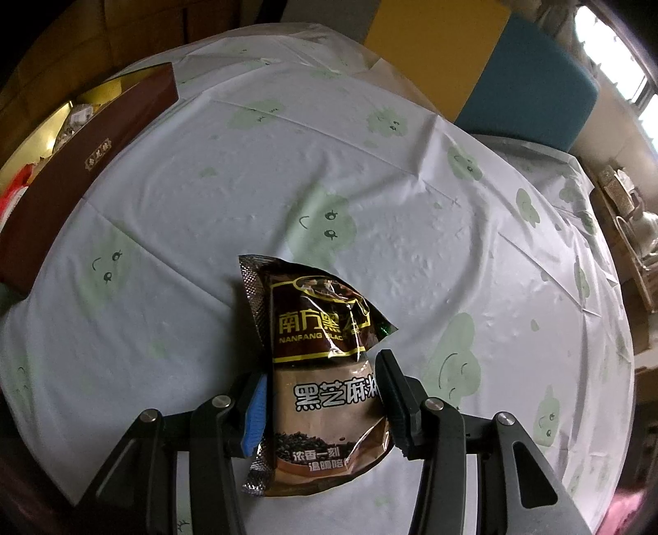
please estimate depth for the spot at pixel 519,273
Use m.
0.177m.
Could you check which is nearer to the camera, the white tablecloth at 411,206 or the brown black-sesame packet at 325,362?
The brown black-sesame packet.
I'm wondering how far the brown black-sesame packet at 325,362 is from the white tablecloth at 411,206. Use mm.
140mm.
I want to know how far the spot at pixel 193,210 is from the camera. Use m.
0.144m.
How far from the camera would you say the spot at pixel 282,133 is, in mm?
187mm.
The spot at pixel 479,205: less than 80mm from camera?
No.
